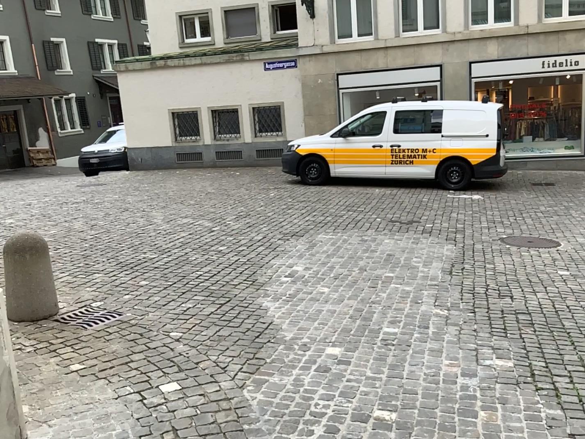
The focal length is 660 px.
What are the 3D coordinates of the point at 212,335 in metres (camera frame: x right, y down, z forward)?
(-0.59, 0.84, 4.78)

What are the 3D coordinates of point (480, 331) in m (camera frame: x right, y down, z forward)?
(1.40, 0.83, 4.86)

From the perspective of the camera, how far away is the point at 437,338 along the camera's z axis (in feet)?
15.5

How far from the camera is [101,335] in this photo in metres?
4.80

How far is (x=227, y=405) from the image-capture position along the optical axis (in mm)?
3595

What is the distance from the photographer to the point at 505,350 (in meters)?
4.47

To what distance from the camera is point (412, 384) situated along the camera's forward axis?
3894mm

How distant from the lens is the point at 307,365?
4.18m

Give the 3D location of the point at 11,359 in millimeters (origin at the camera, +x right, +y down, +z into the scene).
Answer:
(-1363, 681, 3165)

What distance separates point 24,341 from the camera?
471 cm

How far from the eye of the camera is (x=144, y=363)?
4.24 meters

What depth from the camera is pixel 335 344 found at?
180 inches
